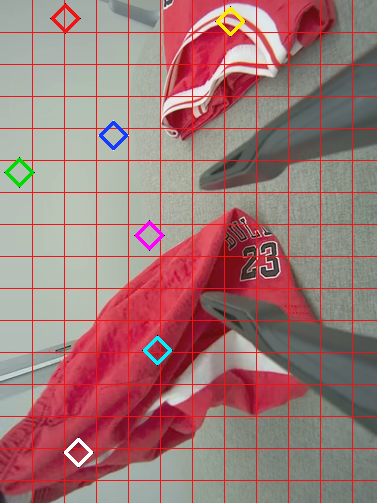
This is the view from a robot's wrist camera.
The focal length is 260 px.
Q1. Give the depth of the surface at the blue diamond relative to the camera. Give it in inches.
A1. 28.3in

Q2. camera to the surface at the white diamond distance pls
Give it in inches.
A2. 5.5in

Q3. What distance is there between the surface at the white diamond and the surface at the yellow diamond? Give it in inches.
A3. 12.3in

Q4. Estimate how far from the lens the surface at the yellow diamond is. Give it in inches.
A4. 7.7in

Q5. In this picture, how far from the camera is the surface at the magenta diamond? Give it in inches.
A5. 17.0in

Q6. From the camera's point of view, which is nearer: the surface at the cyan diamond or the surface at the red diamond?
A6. The surface at the cyan diamond

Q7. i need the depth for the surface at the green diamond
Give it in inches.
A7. 23.1in

